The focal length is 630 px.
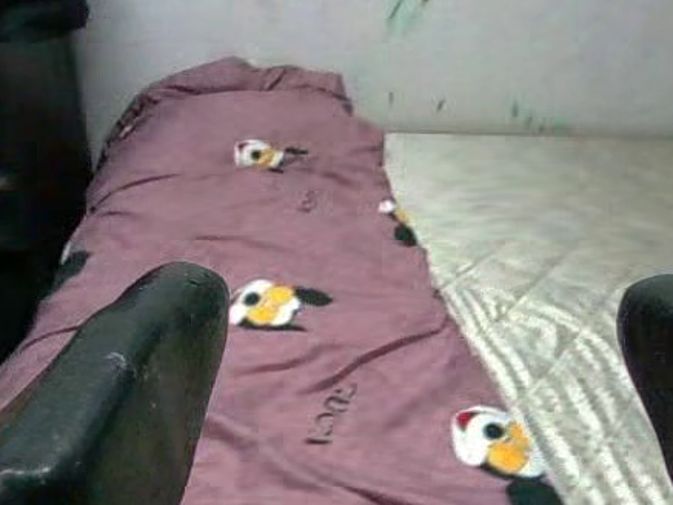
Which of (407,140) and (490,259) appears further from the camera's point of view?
(407,140)

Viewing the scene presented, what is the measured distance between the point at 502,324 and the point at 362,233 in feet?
0.799

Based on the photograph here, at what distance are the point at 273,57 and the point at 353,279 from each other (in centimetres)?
70.7

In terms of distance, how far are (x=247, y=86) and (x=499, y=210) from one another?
22.11 inches

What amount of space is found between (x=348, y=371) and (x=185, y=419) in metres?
0.555

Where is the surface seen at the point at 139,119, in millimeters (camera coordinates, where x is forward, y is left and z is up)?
(1207, 363, 247)

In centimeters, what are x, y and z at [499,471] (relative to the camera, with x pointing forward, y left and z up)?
(52.0, -13.8, -18.5)

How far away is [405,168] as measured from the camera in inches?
47.78

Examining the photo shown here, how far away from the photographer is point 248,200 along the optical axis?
0.973m

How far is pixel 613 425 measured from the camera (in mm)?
594

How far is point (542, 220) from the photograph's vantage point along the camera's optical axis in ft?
3.354

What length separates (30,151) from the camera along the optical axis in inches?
41.91

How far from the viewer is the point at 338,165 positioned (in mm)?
1104

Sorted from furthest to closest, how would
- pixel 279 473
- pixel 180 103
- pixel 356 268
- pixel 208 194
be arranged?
pixel 180 103 → pixel 208 194 → pixel 356 268 → pixel 279 473

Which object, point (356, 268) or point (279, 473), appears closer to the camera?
point (279, 473)

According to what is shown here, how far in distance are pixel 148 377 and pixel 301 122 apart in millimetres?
1162

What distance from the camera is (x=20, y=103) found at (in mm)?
1024

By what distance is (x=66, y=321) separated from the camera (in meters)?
0.713

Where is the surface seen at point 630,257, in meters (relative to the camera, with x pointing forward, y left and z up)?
(0.911, -0.439, -0.008)

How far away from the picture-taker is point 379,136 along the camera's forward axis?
4.005ft

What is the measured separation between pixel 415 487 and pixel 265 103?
896mm

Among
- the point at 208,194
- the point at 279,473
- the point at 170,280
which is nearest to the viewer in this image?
the point at 170,280

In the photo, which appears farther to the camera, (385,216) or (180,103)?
(180,103)
